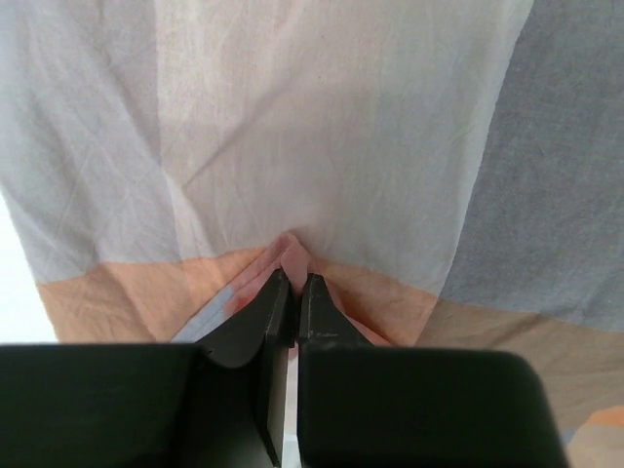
Query: What's the depth of the point at (547, 190) in this frame? No need to be exact.
Result: Estimated at 13 centimeters.
Query: Need to know if the cloth at pixel (322, 127) is further from the camera than the point at (173, 314). Reply YES or NO.
Result: NO.
Query: Tell me the distance between the camera and the point at (517, 178). No need to be exact.
Result: About 13 centimeters from the camera.
Query: Find the distance between the point at (608, 390) and the camera. No need to be exact.
Result: Roughly 18 centimeters from the viewpoint.
Query: The cloth at pixel (322, 127) from the point at (608, 390), distance? No need to be exact.
Result: Looks like 19 centimeters.
Query: I'm checking: the point at (530, 156) further than 10 centimeters from the camera? Reply YES or NO.
Result: YES.
